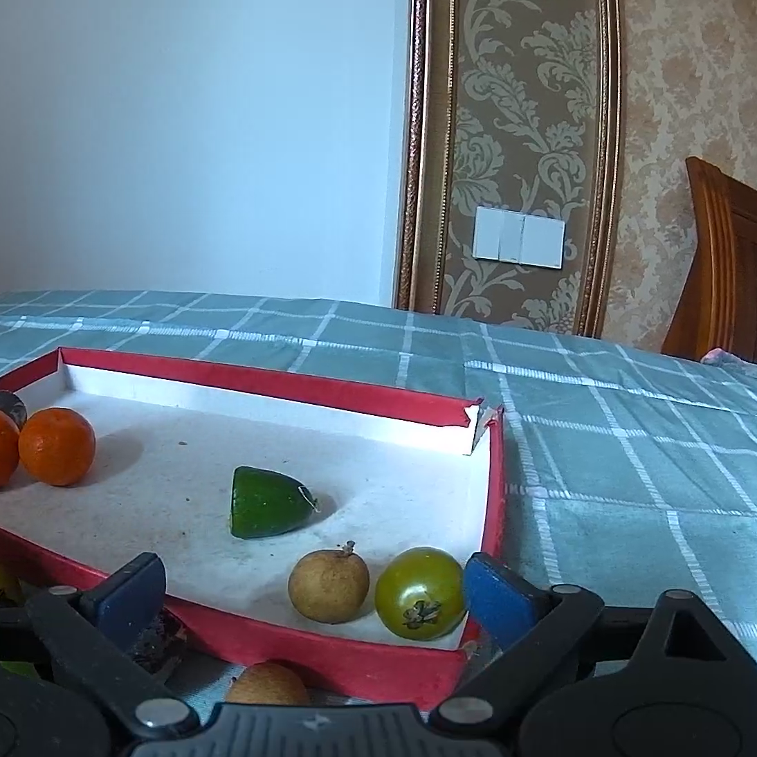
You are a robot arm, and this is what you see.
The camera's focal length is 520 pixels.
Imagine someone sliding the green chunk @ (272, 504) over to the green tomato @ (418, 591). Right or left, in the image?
right
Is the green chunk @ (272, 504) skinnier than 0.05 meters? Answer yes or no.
yes
